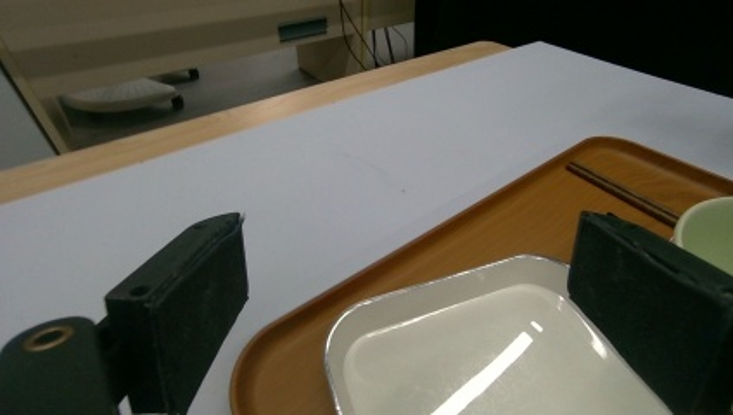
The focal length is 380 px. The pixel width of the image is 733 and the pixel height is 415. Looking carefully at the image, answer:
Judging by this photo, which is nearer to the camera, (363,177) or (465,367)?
(465,367)

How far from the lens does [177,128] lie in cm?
40.8

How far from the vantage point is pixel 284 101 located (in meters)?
0.46

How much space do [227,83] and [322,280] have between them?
1914 mm

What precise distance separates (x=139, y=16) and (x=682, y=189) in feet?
4.37

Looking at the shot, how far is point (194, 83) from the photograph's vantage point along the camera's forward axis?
6.173ft

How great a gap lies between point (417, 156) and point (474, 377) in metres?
0.20

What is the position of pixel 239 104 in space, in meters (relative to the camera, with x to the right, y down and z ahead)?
(-0.585, -0.471, 1.713)

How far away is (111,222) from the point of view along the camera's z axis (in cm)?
26.7

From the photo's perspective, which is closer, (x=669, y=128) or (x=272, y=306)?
(x=272, y=306)

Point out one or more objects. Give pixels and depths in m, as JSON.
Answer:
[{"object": "white square plate", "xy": [483, 344], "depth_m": 0.197}]

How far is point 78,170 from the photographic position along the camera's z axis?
34.6 cm

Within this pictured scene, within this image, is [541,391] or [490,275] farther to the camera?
[490,275]

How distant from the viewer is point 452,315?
0.21 m

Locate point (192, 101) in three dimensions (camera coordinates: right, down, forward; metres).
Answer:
(-0.810, -0.495, 1.735)

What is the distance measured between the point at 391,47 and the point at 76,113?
1.41 meters

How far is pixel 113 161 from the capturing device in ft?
1.17

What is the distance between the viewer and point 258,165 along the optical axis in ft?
1.07
